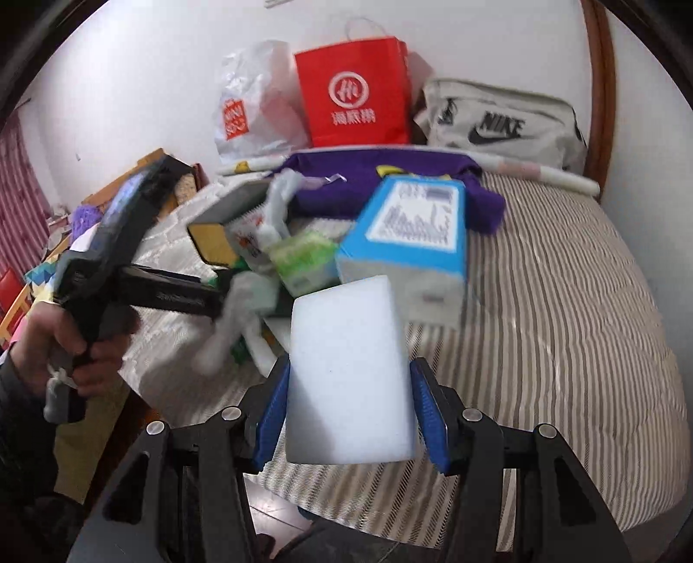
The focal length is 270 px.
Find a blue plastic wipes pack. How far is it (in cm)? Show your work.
Position in the image: (410, 233)
Endpoints: (341, 244), (465, 255)
Size in pixels = √((465 - 341)² + (255 - 244)²) = 124 px
Actual size ≈ 8.8 cm
Depth = focal length · actual size / size in pixels = 270 · 8.8 / 124 = 19.2 cm
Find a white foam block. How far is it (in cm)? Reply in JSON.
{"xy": [350, 409], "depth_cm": 9.3}
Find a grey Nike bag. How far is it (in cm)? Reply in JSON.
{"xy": [467, 116], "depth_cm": 39.4}
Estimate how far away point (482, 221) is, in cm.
26.9
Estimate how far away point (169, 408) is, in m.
0.17
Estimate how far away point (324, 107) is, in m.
0.49
